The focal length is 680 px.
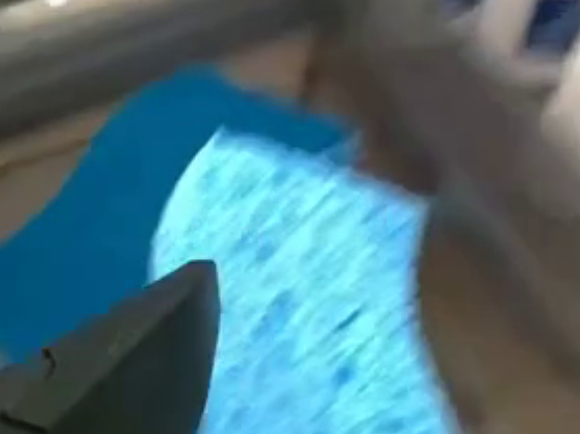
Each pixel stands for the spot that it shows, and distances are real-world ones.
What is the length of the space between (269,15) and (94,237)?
0.11 meters

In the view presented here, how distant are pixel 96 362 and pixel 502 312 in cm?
15.9

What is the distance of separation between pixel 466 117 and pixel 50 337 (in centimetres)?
16.0

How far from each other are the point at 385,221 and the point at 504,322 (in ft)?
0.20

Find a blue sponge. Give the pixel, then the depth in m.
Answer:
(298, 324), 0.161 m

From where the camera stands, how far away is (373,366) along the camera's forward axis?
157mm

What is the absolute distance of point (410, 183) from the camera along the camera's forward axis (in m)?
0.23

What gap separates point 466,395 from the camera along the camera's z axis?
0.19 metres

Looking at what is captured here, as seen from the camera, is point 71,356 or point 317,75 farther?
point 317,75

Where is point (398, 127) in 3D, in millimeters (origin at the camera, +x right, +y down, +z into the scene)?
(40, -33, 243)

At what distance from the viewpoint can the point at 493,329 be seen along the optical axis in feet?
0.67

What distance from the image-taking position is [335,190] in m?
0.17

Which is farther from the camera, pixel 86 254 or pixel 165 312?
pixel 86 254

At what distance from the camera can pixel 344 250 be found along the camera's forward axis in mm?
169

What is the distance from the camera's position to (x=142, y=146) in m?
0.20

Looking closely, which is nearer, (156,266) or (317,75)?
(156,266)

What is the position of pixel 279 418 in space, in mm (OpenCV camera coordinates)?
(-2, 44, 154)

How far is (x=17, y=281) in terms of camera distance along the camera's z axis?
0.572 feet
